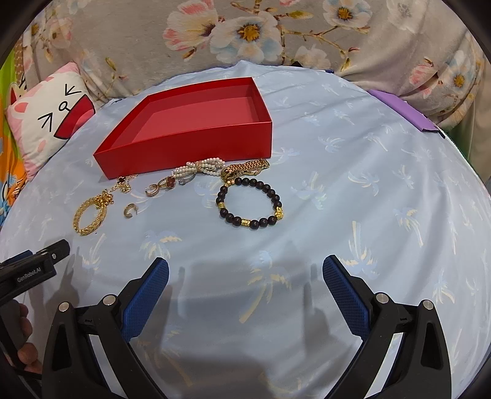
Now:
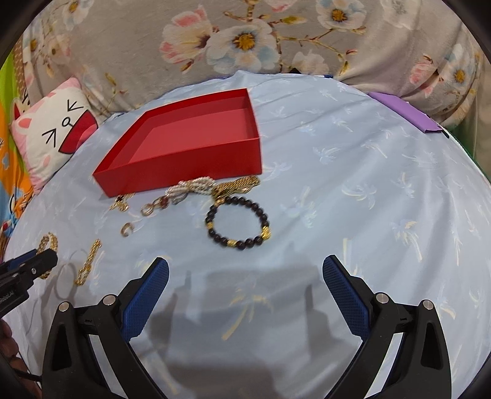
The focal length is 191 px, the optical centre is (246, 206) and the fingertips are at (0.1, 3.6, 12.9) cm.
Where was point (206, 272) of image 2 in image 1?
[219, 253]
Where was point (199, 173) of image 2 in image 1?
[207, 155]
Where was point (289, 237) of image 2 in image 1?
[302, 217]
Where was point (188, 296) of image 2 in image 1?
[199, 279]
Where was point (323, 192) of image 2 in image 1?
[330, 179]
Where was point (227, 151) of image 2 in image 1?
[239, 133]
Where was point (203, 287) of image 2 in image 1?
[217, 268]
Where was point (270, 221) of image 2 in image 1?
[282, 202]
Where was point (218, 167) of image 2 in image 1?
[228, 149]
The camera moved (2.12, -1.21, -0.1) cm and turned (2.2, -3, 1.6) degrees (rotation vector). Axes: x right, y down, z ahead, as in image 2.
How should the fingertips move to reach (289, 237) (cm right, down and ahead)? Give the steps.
In image 1: (302, 217)
Lens distortion: small
Without the rotation = (302, 217) rotated by (-2.2, 3, -1.6) degrees = (314, 223)
Parallax in x = 314 - 289 = 25 px
Pixels from centre = 314 - 246 = 68 px
Depth = (focal length * move right - pixels from centre * move ahead) / parallax = (191 * 2.12 - 68 * (-0.1)) / 25 = (404.92 - (-6.8)) / 25 = 411.72 / 25 = 16.5 cm
Right of the camera = (x - centre x) * depth / focal length = (289 - 246) * 16.5 / 191 = 3.7 cm
Down from the camera = (y - centre y) * depth / focal length = (237 - 206) * 16.5 / 191 = 2.7 cm
Offset = (right, down, depth) - fingertips = (3.7, 2.7, 16.5) - (0.1, 3.6, 12.9) = (3.6, -0.9, 3.6) cm
Between the fingers? no
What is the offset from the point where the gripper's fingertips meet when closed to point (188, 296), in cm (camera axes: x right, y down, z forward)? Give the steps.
In image 1: (199, 279)
Lens distortion: too large to triangulate
Depth by eye: about 14.0 cm
Right of the camera: about -4.8 cm
Down from the camera: about 7.4 cm
Offset = (right, down, depth) - fingertips = (-4.8, 7.4, 14.0) - (0.1, 3.6, 12.9) = (-4.9, 3.8, 1.1) cm
Between the fingers? no
